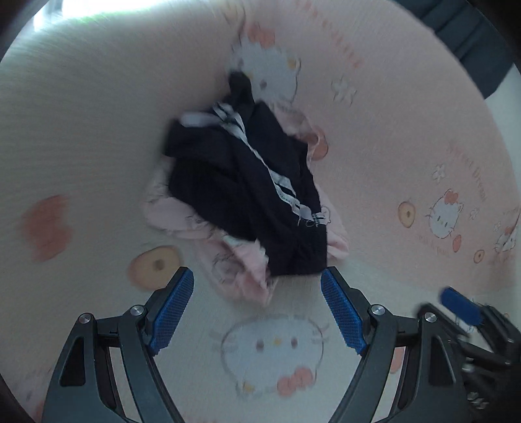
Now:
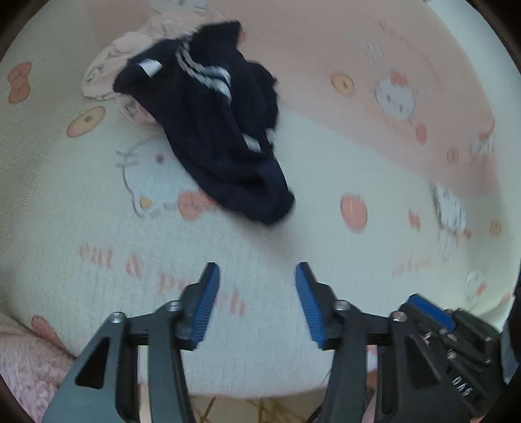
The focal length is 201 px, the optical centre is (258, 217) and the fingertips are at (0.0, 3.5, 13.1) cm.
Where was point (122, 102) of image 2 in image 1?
[201, 245]
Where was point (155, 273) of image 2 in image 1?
out of view
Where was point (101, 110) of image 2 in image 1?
[176, 256]
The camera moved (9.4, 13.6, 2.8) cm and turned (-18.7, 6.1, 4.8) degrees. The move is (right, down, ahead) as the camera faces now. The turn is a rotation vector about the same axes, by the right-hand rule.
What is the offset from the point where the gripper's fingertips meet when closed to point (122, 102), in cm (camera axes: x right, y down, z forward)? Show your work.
Same point in image 1: (201, 245)
Lens distortion: too large to triangulate
Estimated depth ≈ 17.3 cm
Right of the camera ≈ -16.6 cm
Down from the camera ≈ -14.0 cm
From the fingertips = (right, down, depth) - fingertips = (-16.6, -14.0, 17.3) - (0.0, 3.5, 13.1) = (-16.6, -17.5, 4.2) cm
Between the fingers? no
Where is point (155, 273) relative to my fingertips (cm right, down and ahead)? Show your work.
Same point in image 1: out of view, so can't triangulate
Estimated depth ≈ 16.1 cm
Right of the camera ≈ -9.3 cm
Down from the camera ≈ 5.1 cm
From the fingertips = (right, down, depth) - fingertips = (-9.3, 5.1, 16.1) - (0.0, 3.5, 13.1) = (-9.3, 1.6, 3.0) cm
Between the fingers? no
